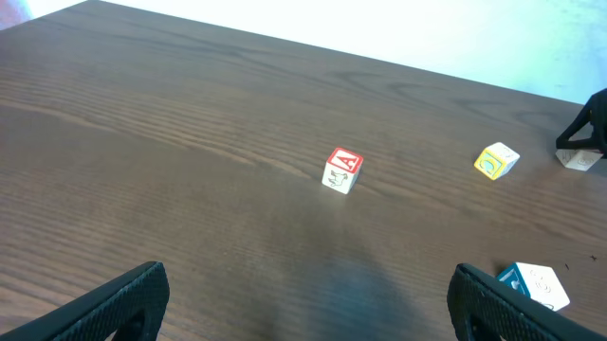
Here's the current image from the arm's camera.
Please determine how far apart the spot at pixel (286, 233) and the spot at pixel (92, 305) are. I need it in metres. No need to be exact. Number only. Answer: 0.22
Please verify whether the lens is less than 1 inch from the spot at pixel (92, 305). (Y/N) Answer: N
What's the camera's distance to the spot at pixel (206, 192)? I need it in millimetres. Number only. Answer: 298
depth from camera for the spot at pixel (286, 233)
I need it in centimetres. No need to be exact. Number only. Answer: 28
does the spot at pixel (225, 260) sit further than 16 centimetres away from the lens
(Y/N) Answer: Y
